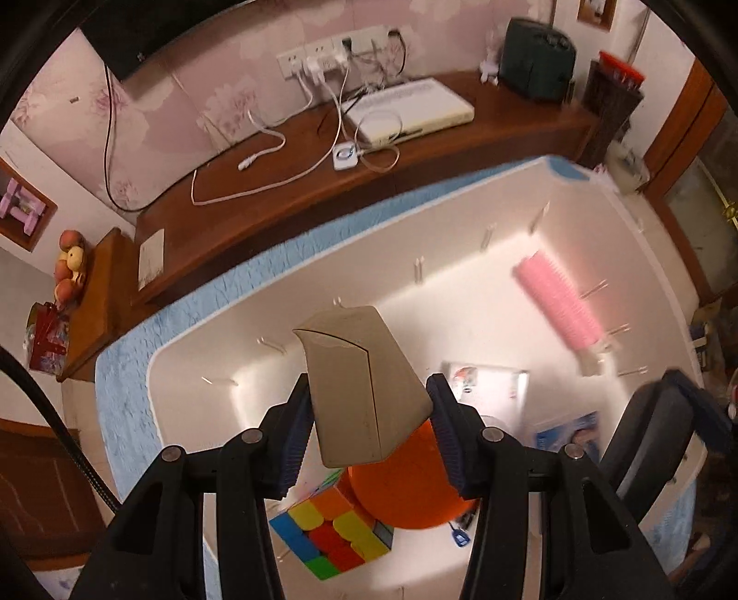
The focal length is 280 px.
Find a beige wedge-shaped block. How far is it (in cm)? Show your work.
Position in the image: (362, 383)
Opposite edges: (311, 395), (414, 372)
Apparent span = √((414 − 311)² + (395 − 372)²) = 106 px
True span ≈ 3.9 cm
Distance from the camera = focal length × true span ÷ apparent span = 280 × 3.9 ÷ 106 = 10.3 cm
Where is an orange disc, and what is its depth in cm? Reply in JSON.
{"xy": [406, 489], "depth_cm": 12.4}
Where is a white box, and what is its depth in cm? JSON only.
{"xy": [410, 115], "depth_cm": 61.3}
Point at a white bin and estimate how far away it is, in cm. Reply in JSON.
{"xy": [184, 364], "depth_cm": 15.2}
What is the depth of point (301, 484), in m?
0.180
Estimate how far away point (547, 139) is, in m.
0.690
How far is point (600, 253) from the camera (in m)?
0.147
